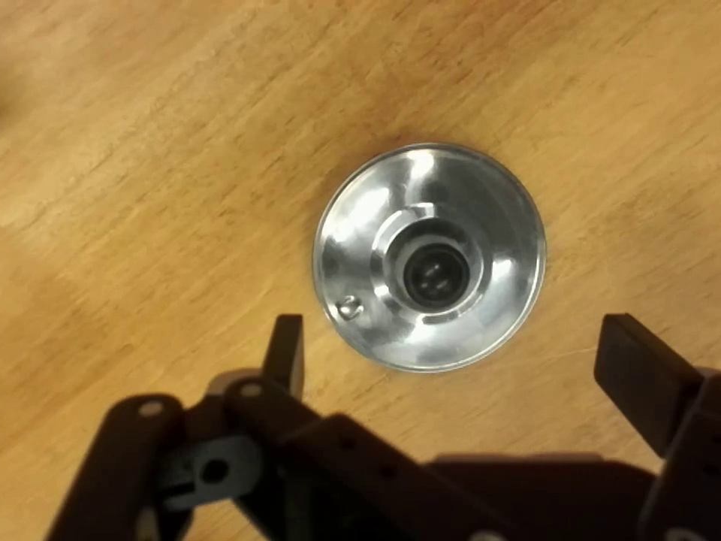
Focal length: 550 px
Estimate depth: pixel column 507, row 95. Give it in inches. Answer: 8.7 inches.
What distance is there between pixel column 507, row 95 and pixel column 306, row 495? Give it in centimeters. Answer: 18.0 centimeters.
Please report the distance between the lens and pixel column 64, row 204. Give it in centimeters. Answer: 22.5 centimeters.
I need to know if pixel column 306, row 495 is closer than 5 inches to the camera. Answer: Yes.
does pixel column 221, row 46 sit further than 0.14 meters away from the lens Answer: Yes.
